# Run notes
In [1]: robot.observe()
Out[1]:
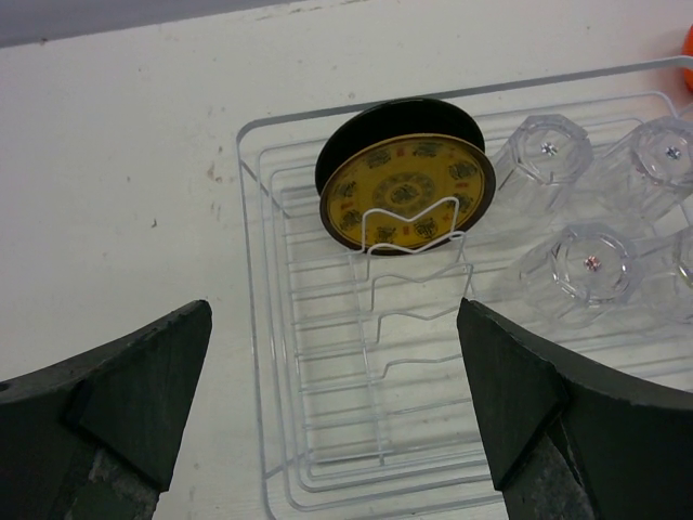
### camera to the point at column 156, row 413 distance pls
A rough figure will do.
Approximately 11 cm.

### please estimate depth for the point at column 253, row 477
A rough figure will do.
Approximately 37 cm.

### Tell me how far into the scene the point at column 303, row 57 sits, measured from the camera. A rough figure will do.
Approximately 51 cm.

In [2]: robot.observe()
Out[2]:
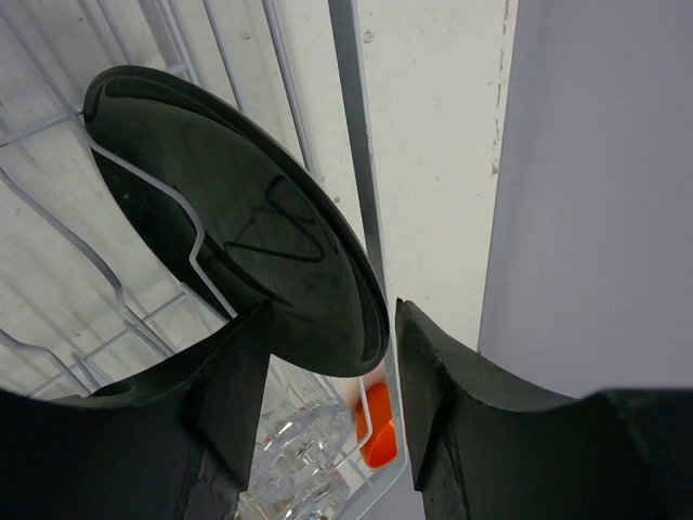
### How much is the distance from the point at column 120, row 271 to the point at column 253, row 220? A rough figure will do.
Approximately 12 cm.

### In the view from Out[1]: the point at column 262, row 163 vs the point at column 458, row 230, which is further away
The point at column 262, row 163.

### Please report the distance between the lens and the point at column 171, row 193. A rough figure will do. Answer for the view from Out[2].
Approximately 15 cm.

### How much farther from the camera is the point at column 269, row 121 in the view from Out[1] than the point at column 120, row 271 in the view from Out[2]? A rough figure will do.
13 cm.

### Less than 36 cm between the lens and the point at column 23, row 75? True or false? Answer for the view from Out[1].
False.

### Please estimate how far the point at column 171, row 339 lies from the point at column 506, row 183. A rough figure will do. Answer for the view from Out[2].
Approximately 38 cm.

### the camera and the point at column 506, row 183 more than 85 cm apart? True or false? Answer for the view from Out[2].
False.

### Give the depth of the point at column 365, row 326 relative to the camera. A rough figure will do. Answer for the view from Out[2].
Approximately 15 cm.

